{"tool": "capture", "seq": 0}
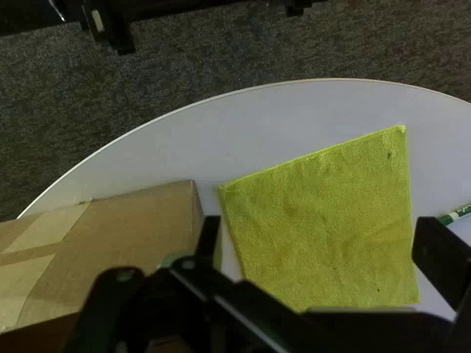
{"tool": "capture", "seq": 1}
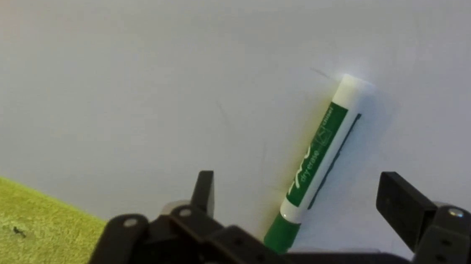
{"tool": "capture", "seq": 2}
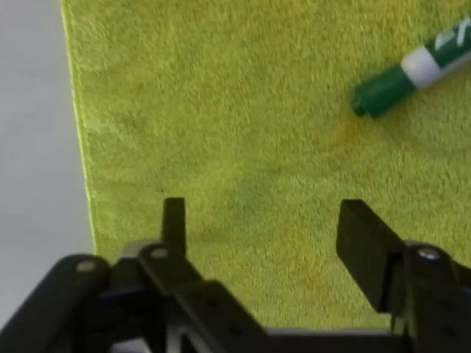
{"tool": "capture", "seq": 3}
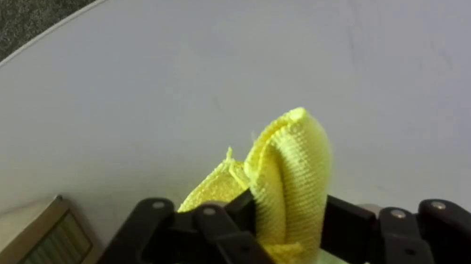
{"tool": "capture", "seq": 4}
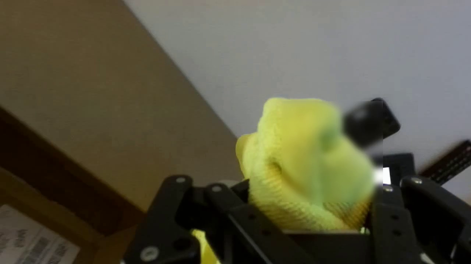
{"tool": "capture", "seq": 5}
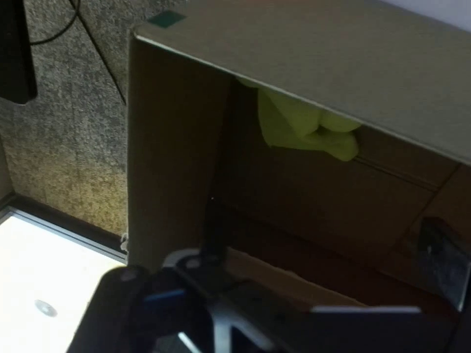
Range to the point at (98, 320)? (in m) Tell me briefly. Its depth is about 0.09 metres.
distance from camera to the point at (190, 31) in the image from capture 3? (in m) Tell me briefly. Maybe 0.22 metres.
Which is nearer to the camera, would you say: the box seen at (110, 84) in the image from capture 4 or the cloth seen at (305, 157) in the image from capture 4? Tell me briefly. Closer: the cloth
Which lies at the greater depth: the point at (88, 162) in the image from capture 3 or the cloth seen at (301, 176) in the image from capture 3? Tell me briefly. The point at (88, 162) in the image from capture 3 is farther.
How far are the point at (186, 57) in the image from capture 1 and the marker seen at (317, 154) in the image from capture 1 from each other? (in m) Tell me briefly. Looks like 0.09 metres.
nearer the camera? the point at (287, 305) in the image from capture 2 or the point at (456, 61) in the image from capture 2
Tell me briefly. Should be the point at (456, 61) in the image from capture 2.
